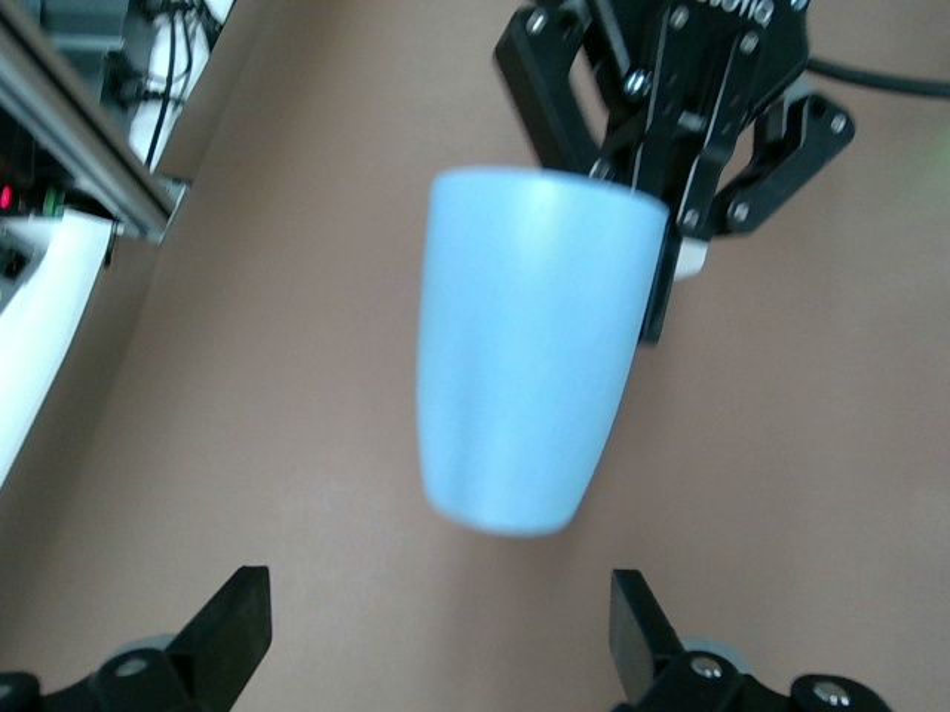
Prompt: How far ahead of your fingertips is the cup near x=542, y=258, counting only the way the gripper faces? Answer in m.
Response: 0.029 m

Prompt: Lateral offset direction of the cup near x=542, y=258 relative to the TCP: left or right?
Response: Right

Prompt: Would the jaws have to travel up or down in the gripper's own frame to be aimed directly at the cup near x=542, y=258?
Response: Up

